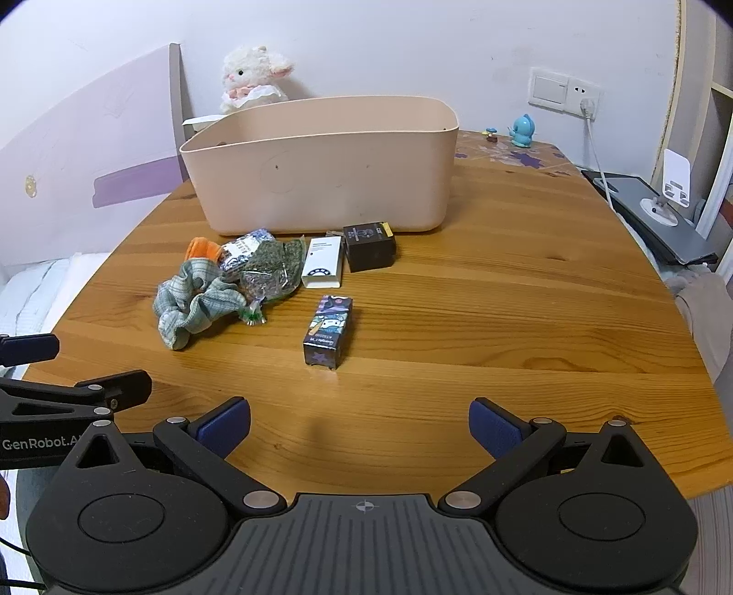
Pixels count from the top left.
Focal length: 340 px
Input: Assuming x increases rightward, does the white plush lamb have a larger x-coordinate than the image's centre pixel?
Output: No
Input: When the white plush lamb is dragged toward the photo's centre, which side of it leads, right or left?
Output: Right
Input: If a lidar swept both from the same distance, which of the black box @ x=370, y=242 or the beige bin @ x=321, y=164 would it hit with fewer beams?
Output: The black box
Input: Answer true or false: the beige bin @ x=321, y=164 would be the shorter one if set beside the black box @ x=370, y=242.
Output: False
